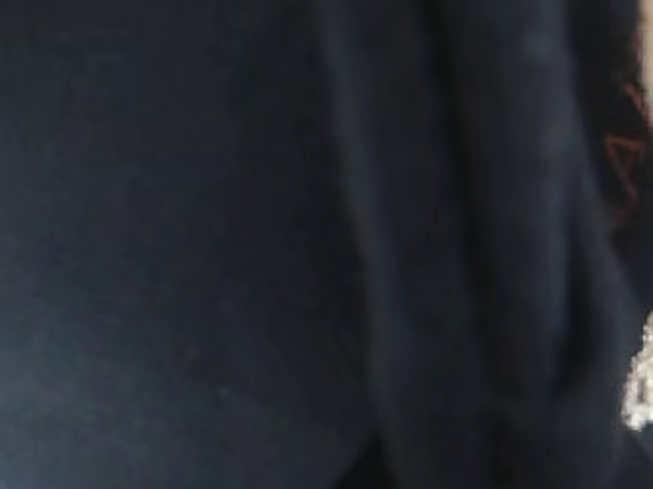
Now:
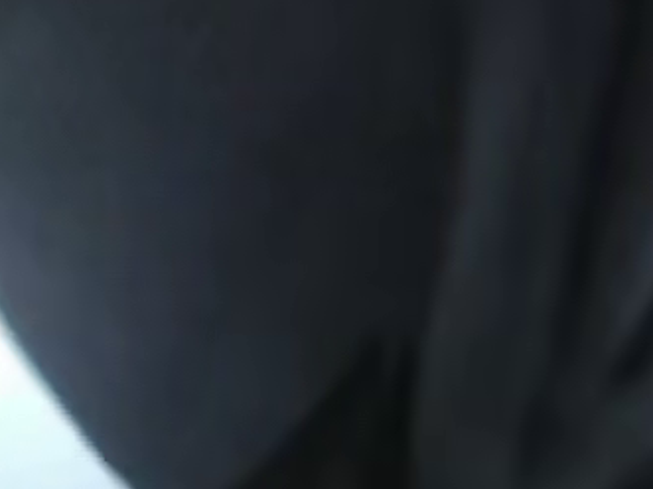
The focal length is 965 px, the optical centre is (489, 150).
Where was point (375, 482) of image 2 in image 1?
on the gripper
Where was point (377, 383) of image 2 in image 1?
on the gripper
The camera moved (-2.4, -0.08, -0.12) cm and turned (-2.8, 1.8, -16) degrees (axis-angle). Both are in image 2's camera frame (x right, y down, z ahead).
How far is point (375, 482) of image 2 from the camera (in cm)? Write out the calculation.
Same point in image 1: it moves with the camera, so can't triangulate
Depth ≈ 10.7 cm
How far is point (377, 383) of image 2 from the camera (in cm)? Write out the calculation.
Same point in image 1: it moves with the camera, so can't triangulate
Depth ≈ 11.1 cm
